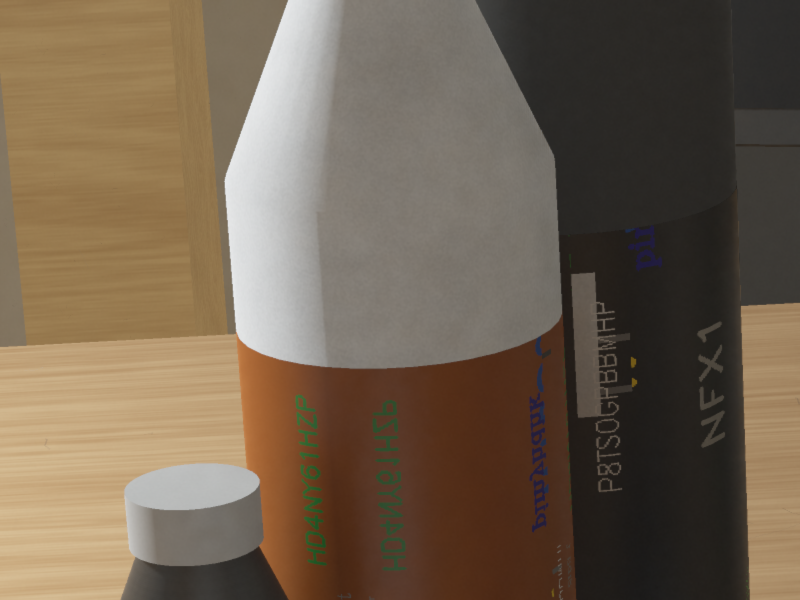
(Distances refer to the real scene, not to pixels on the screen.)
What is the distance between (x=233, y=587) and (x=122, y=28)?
2.077m

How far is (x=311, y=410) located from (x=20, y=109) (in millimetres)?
2080

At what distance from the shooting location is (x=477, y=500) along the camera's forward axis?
0.726 metres

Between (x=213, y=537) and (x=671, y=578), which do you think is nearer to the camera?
(x=213, y=537)

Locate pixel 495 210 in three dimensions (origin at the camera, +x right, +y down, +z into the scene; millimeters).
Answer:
(21, -20, 712)

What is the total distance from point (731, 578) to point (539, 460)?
0.123 meters

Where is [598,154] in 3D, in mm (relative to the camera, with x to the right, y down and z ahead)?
(49, -36, 786)

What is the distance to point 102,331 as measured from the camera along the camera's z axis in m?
2.827

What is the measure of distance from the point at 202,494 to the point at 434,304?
0.066 metres

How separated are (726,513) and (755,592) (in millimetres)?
145

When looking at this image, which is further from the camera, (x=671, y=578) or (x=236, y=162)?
(x=671, y=578)

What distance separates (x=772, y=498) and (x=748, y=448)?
0.050m

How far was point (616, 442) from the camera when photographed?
808mm

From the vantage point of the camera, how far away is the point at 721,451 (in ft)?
2.713

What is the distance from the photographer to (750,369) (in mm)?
1179

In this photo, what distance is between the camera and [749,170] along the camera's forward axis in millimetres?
2017

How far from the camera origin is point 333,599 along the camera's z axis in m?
0.734

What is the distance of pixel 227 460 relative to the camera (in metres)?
1.117

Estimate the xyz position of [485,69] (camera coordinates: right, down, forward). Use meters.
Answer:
(0.019, -0.051, 0.718)

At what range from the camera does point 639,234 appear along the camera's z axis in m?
0.795
